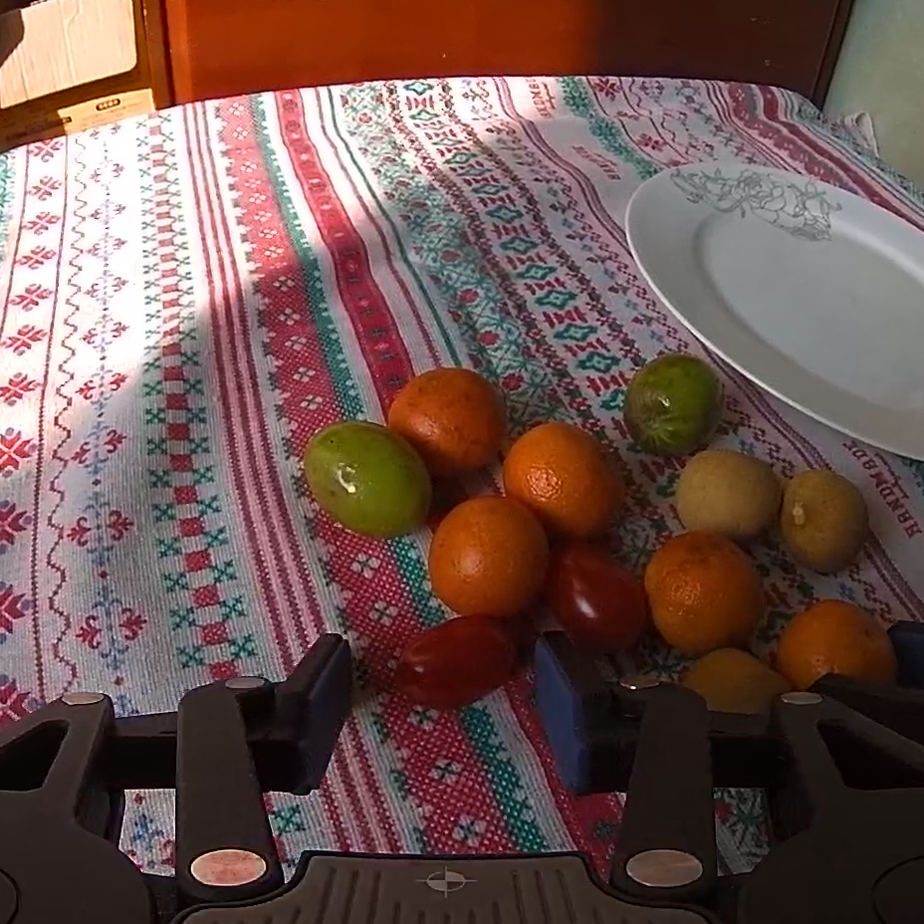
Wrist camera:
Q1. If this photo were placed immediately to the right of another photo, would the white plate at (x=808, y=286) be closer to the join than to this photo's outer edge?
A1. no

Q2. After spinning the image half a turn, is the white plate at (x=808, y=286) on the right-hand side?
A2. no

